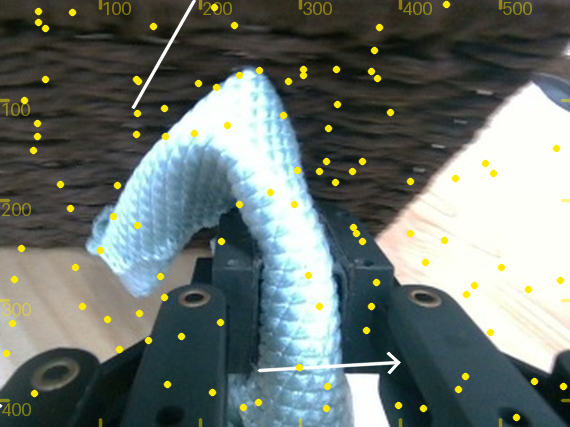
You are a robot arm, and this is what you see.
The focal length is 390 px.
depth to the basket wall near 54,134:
0.089 m
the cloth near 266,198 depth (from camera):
0.074 m
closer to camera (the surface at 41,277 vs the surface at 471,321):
the surface at 471,321
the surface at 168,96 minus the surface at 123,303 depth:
-0.075 m
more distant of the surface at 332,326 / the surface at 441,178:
the surface at 441,178
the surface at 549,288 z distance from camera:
0.182 m
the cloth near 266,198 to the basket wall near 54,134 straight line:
0.057 m
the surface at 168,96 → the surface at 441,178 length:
0.160 m
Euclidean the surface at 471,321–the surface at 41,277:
0.153 m
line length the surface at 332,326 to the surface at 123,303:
0.105 m
